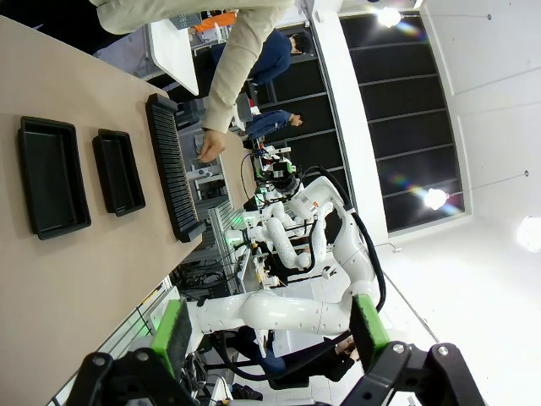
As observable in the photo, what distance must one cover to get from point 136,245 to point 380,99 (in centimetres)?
584.1

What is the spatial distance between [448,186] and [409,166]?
1040 millimetres

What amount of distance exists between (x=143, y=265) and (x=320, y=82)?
559.7cm

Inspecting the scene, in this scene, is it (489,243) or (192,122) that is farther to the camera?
(489,243)

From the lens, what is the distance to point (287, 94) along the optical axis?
5594 millimetres

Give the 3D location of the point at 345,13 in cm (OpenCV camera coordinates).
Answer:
(150.5, -391.0, 516.2)

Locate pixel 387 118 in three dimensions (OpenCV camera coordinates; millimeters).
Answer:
(2297, -1737, 5534)

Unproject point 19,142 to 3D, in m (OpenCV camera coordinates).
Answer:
(-0.391, -0.101, 0.351)

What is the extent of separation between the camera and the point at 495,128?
4.170 m

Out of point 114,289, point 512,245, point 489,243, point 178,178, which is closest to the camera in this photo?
point 114,289

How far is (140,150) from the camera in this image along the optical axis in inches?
31.54

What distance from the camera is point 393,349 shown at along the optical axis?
0.303 ft

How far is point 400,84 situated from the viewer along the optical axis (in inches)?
212.61

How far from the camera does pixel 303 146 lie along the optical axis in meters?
5.774

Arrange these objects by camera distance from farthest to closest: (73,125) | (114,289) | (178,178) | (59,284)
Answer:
(178,178)
(114,289)
(73,125)
(59,284)

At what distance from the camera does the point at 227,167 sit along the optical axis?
2.084m

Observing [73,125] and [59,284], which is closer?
[59,284]

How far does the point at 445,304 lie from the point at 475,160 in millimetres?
3116

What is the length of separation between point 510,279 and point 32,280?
4.867 m

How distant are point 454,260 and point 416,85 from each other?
350.0 cm

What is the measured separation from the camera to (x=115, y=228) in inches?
23.94

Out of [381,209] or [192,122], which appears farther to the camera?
[381,209]

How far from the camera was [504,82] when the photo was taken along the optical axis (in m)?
3.620
